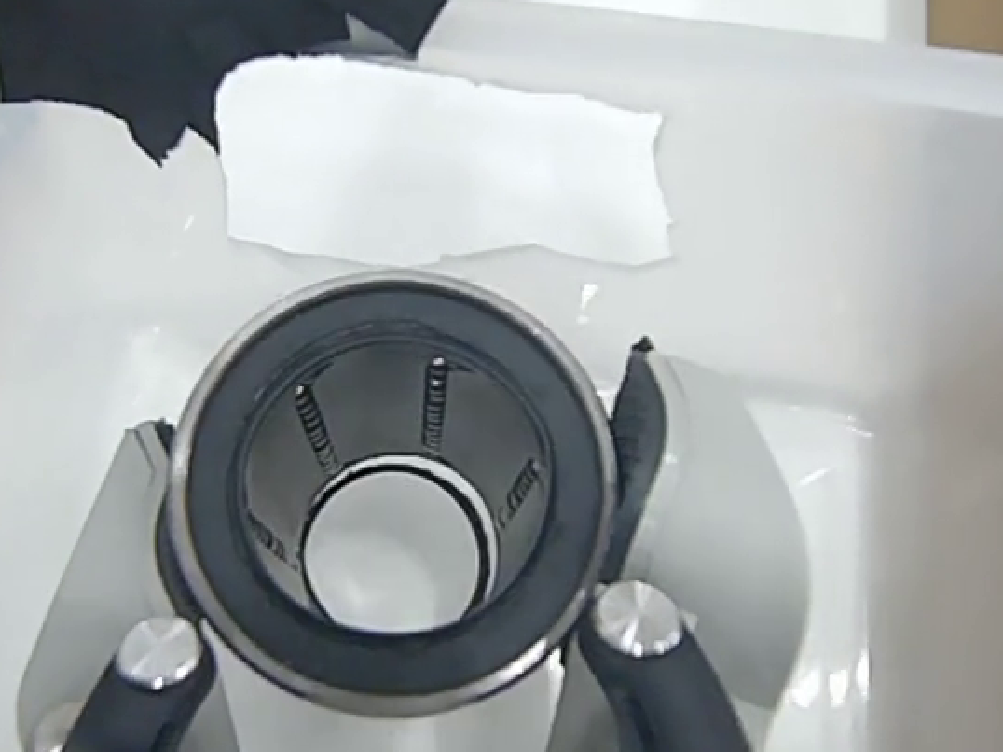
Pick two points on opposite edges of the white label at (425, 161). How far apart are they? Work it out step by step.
True span ≈ 7.0 cm
Edges: (222, 160), (654, 163)
Apparent span = √((654 - 222)² + (163 - 160)²) = 432 px
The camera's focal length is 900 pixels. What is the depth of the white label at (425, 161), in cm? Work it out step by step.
Depth = focal length · true span / apparent span = 900 · 7.0 / 432 = 14.6 cm
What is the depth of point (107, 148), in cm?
14.9
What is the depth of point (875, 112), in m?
0.12
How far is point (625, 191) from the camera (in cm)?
14.0
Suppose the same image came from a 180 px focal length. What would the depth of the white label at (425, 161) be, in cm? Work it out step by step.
Depth = focal length · true span / apparent span = 180 · 7.0 / 432 = 2.9 cm
